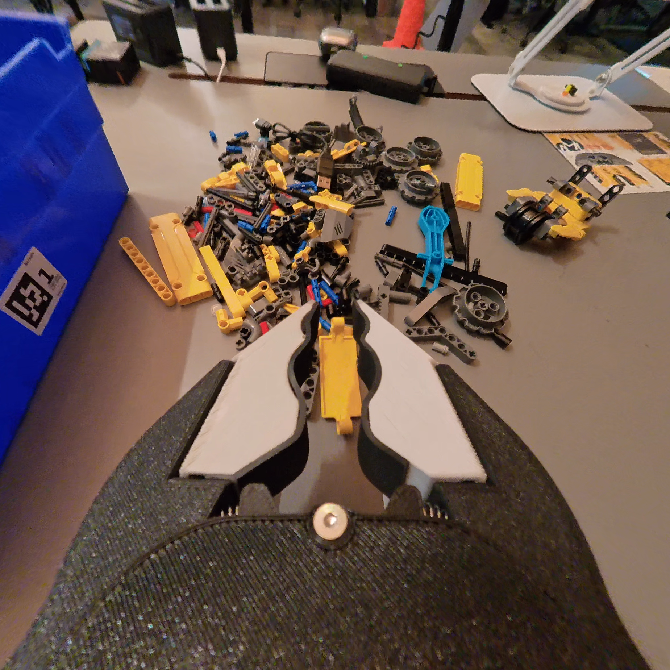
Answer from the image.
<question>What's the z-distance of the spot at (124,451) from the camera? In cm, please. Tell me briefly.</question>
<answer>About 15.4 cm from the camera.</answer>
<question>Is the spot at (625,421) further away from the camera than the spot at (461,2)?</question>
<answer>no</answer>
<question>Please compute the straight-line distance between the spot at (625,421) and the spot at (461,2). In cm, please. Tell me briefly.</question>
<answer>Close to 213.5 cm.</answer>
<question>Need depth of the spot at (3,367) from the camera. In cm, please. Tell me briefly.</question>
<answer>Approximately 14.4 cm.</answer>
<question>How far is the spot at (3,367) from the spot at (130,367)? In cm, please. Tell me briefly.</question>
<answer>5.2 cm or so.</answer>
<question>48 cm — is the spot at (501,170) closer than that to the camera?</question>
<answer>yes</answer>
